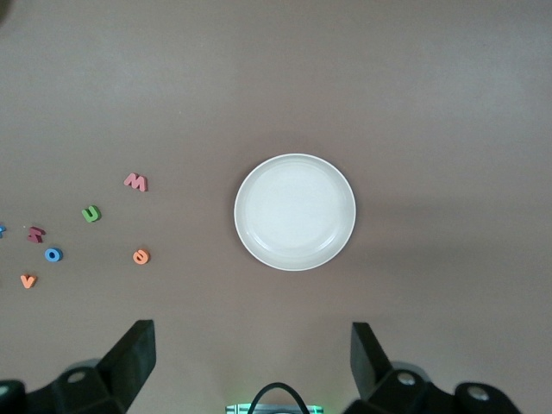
The z-distance from the camera to the beige plate located at (295, 212) is 0.56 m.
distance from the beige plate located at (295, 212) to the surface at (341, 181) is roughly 0.09 m
Straight-line distance, the surface at (157, 293) to the surface at (90, 235): 0.15 m.
Measured in 3D, the distance from the surface at (25, 291) to the surface at (453, 192) is 0.78 m.
The distance separating the surface at (281, 260) and the surface at (43, 154) is roughly 0.43 m.
